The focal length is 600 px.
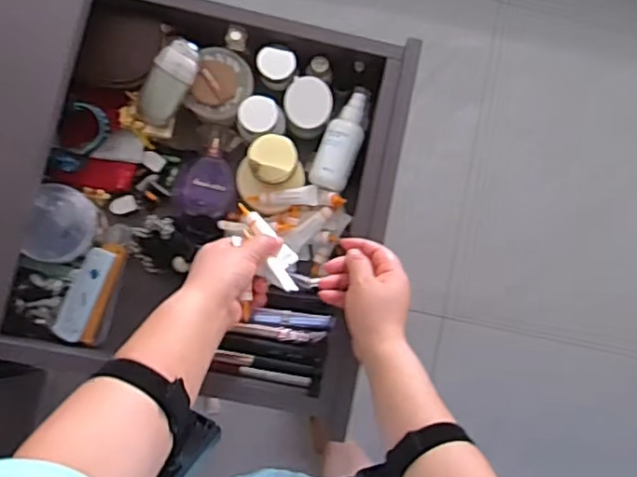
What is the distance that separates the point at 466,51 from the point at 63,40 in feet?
3.737

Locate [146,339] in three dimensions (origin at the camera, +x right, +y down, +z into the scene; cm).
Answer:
(-13.1, 7.8, 47.6)

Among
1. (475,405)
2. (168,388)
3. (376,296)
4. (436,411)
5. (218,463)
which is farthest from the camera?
(475,405)

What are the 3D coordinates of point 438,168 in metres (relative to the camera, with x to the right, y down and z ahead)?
(0.300, -0.175, 1.481)

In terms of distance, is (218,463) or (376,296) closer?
(376,296)

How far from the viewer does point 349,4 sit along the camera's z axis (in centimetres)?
168.6

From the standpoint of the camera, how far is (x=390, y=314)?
1.856 ft

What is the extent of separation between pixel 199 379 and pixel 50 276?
329 millimetres

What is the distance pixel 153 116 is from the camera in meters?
0.693

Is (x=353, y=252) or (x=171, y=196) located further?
(x=171, y=196)

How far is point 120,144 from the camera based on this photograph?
0.717m

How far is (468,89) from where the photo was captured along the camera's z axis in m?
1.479

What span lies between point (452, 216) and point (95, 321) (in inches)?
37.84

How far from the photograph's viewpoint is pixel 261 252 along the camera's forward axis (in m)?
0.585

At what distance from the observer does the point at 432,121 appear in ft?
4.938

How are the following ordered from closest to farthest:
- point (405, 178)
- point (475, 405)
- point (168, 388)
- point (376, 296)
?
1. point (168, 388)
2. point (376, 296)
3. point (405, 178)
4. point (475, 405)

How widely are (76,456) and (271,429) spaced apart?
96.4cm

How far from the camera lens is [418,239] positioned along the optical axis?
4.892 feet

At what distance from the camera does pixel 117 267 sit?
27.96 inches

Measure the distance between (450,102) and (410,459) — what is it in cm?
117.0

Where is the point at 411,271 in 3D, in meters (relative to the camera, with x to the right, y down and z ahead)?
(0.236, 0.083, 1.501)

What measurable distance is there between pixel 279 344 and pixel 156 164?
0.846 feet

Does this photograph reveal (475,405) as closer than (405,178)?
No
